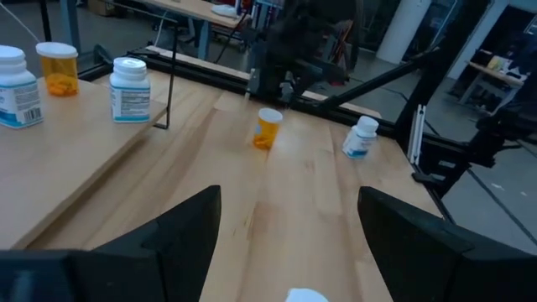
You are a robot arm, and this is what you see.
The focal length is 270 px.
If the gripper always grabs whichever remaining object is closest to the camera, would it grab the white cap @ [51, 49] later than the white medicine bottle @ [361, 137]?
No.
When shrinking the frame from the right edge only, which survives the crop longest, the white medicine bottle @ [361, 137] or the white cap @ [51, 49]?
The white cap.
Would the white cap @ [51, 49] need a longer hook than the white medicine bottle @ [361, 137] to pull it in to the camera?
No.
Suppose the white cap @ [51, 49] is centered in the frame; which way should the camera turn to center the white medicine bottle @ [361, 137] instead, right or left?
Right.
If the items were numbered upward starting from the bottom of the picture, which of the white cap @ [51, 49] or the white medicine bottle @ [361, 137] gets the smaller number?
The white medicine bottle.
